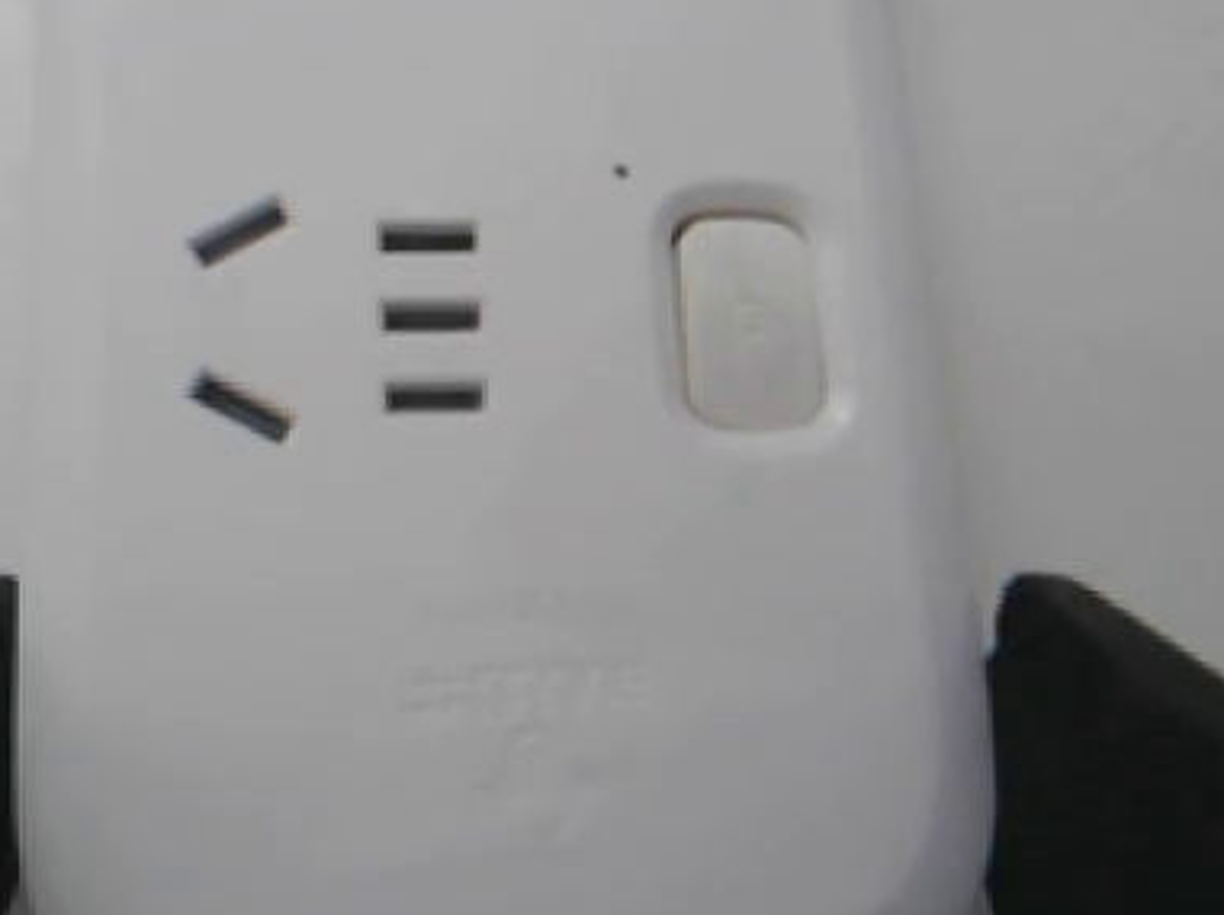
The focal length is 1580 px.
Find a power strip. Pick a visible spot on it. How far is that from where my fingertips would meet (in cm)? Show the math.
Where the fingertips would meet: pixel (523, 754), depth ≈ 12.0 cm
Power strip: pixel (502, 637), depth ≈ 11.4 cm
Forward = object depth - fingertip depth = 11.4 - 12.0 = -0.6 cm
Right of the fingertips ≈ -0.2 cm
Down from the fingertips ≈ -1.0 cm
Straight-line distance = sqrt(forward^2 + right^2 + down^2) = sqrt((-0.6)^2 + (-0.2)^2 + (-1.0)^2) = 1.2 cm
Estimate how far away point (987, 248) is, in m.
0.16
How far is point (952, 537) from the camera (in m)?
0.12
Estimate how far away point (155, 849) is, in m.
0.11
